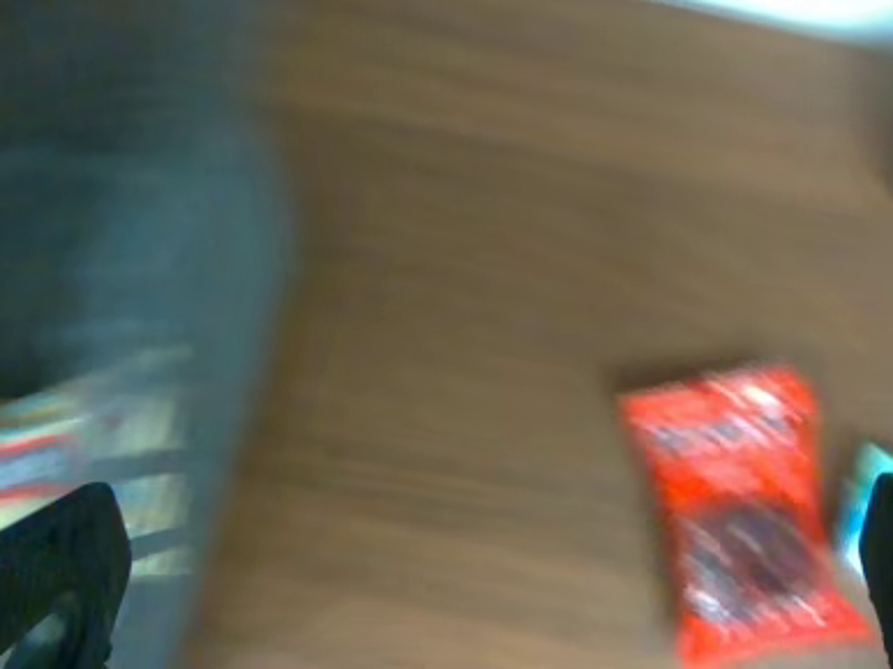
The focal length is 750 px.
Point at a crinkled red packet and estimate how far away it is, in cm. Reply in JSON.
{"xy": [721, 427], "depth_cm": 49.4}
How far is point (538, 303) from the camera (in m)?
0.529
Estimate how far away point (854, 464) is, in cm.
50.4
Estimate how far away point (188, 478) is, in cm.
45.5
